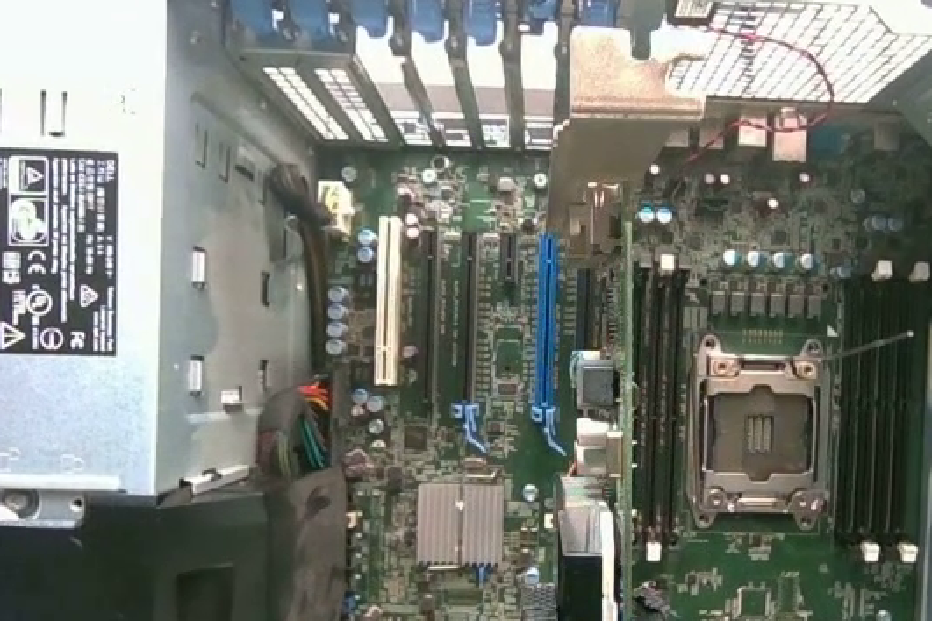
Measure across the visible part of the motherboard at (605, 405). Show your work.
Actual size ~ 31.1 cm
Endpoints: (334, 405), (920, 405)
Apparent size = 920 - 334 = 586 px
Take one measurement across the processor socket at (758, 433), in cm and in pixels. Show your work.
Actual size ~ 8.3 cm
Endpoints: (757, 512), (760, 356)
Apparent size = sqrt((760 - 757)**2 + (512 - 356)**2) = 156 px
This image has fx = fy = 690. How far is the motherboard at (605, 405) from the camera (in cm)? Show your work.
Distance from the camera = focal length * actual size / apparent size = 690 * 31.1 / 586 = 36.6 cm
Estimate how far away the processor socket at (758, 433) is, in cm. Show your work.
Distance from the camera = focal length * actual size / apparent size = 690 * 8.3 / 156 = 36.7 cm
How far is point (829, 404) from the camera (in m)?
0.37
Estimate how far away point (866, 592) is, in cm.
37.4
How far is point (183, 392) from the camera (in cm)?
23.5
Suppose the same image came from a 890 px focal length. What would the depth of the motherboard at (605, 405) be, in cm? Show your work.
Distance from the camera = focal length * actual size / apparent size = 890 * 31.1 / 586 = 47.2 cm
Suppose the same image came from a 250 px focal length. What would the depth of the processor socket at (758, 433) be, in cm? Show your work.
Distance from the camera = focal length * actual size / apparent size = 250 * 8.3 / 156 = 13.3 cm
